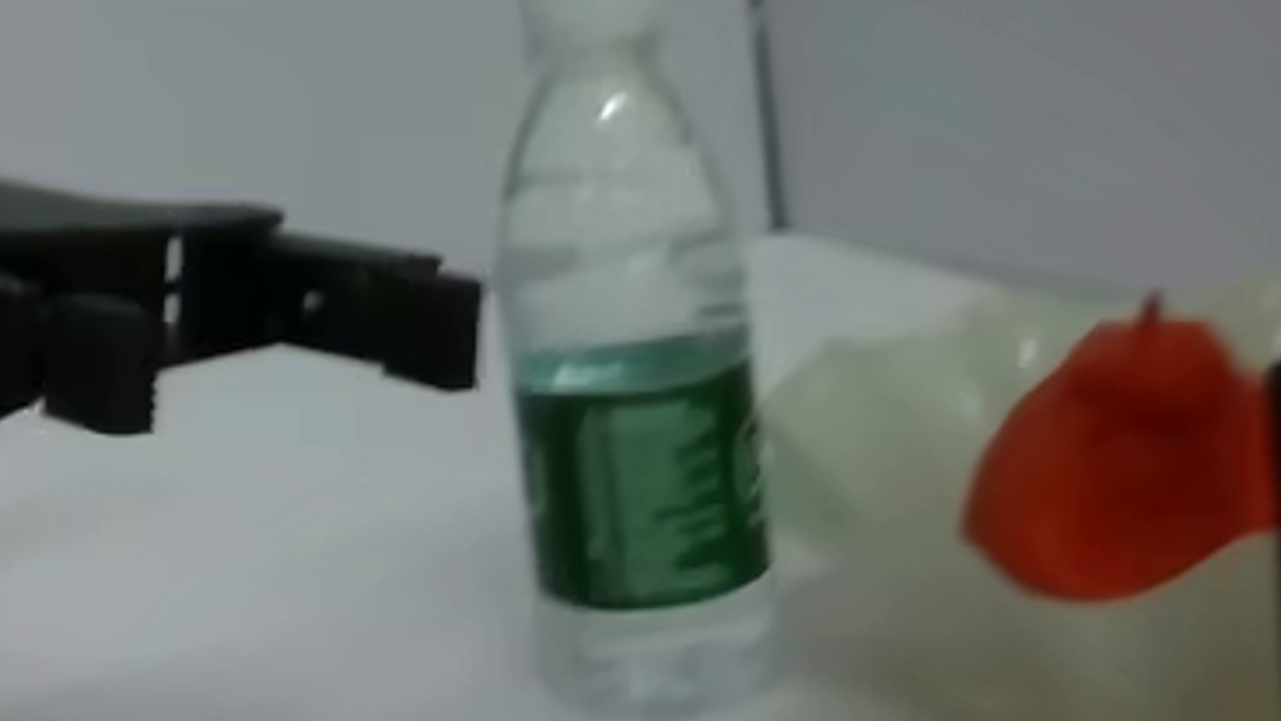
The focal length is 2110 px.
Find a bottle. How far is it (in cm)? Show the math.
Position in the image: (621, 257)
Endpoints: (512, 353), (748, 327)
Span in the image = sqrt((748 - 512)^2 + (353 - 327)^2) = 237 px
Physical span: about 5.6 cm
Distance = focal length * physical span / span in the image = 2110 * 5.6 / 237 = 49.9 cm
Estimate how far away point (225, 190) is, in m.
0.918
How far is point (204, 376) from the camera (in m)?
0.886
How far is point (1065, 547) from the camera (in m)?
0.491
